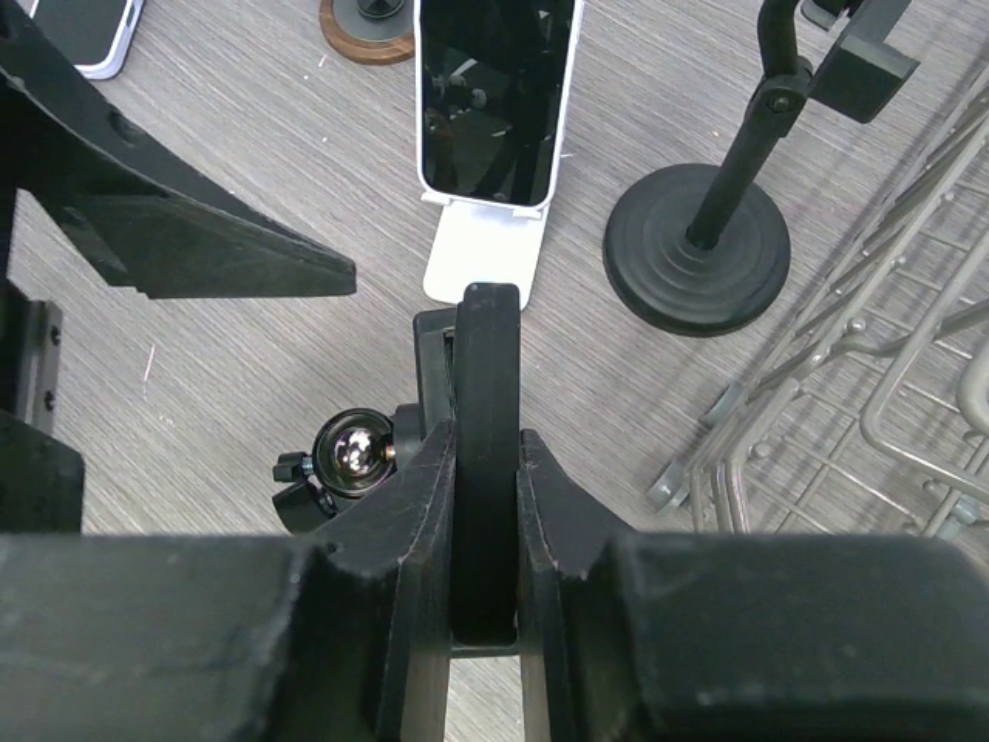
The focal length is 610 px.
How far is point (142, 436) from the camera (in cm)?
36.1
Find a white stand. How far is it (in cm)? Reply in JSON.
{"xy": [486, 243], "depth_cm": 37.5}
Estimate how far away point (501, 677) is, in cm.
31.5
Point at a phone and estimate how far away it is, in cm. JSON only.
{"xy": [496, 57], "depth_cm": 27.9}
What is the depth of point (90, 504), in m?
0.352
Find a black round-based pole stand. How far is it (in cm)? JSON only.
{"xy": [688, 289], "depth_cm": 35.1}
